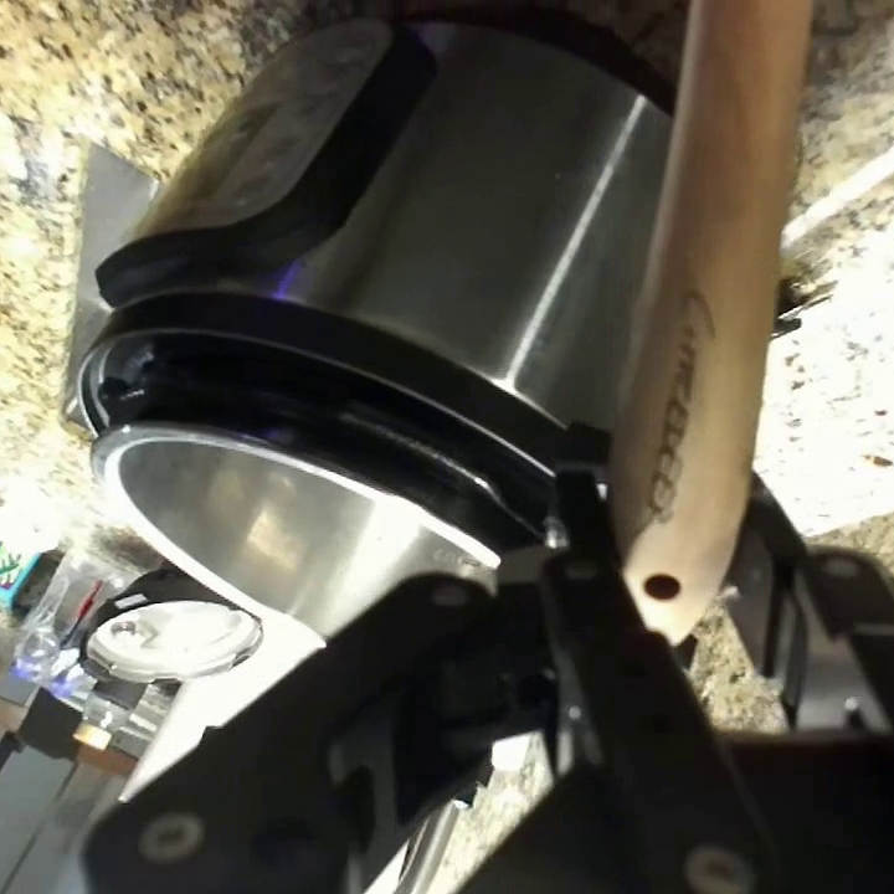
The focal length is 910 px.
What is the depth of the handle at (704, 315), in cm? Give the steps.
True span ≈ 2.0 cm
Edge pixels: (651, 307), (772, 325)
Span in pixels = √((772 − 651)² + (325 − 307)²) = 122 px
Distance from the camera = focal length × true span / span in pixels = 910 × 2.0 / 122 = 14.9 cm
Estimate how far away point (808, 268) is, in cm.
41.6
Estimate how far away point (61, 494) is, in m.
1.166
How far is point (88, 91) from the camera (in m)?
0.492
